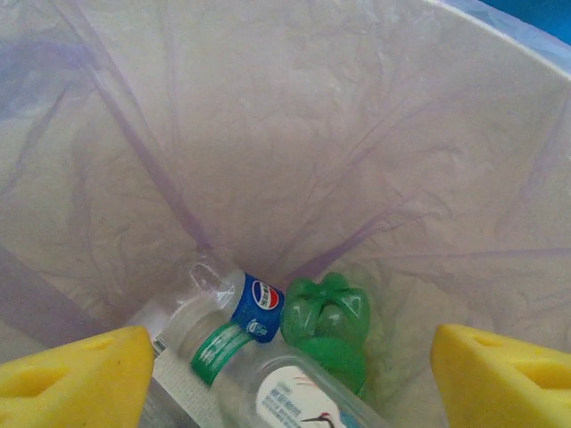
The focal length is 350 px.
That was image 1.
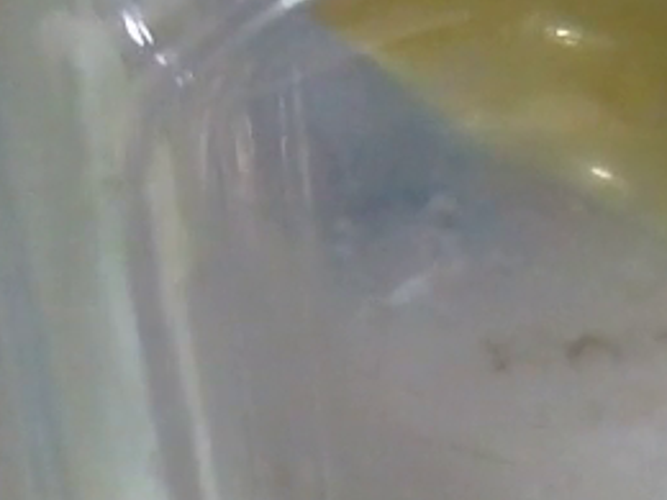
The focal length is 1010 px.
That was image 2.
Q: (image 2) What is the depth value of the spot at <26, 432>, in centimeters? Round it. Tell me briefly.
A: The spot at <26, 432> sits about 29 cm away.
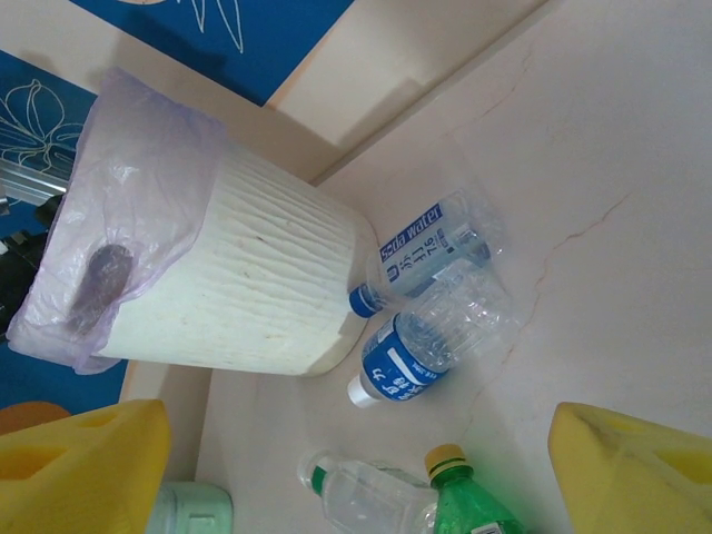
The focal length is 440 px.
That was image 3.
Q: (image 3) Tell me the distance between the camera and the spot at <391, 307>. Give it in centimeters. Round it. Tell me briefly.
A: Its depth is about 42 cm.
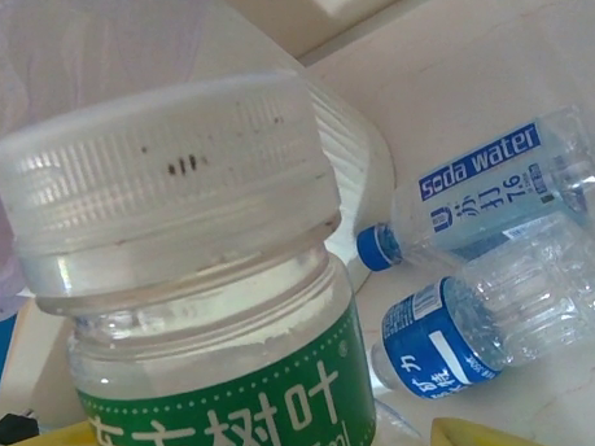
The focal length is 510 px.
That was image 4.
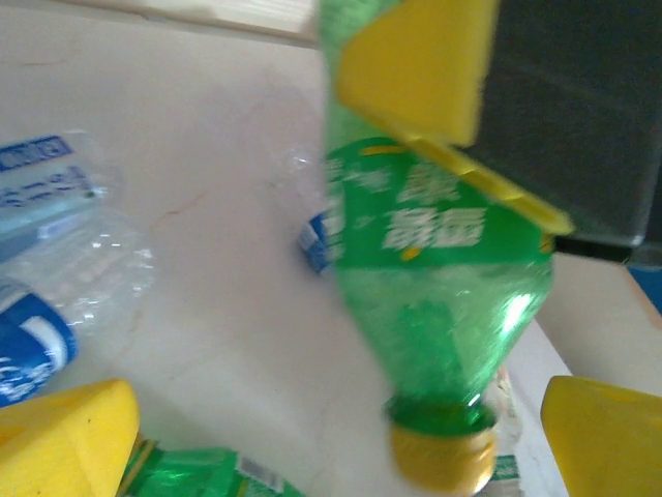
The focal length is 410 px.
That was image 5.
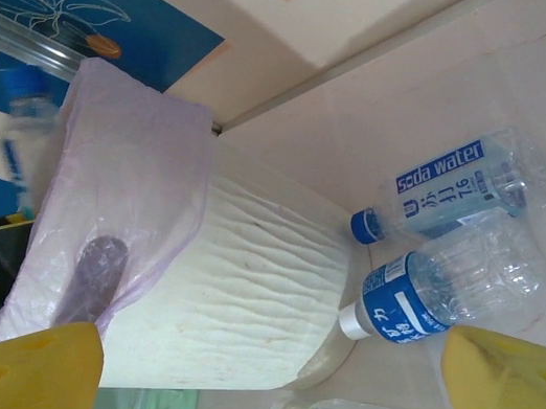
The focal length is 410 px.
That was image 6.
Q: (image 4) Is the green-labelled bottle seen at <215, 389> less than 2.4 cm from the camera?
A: no
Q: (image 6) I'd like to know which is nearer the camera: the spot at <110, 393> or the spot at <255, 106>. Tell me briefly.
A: The spot at <110, 393> is the nearer one.
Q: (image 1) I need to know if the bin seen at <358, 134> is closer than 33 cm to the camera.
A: yes
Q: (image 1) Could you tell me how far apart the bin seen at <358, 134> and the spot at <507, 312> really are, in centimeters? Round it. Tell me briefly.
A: Just about 10 cm.
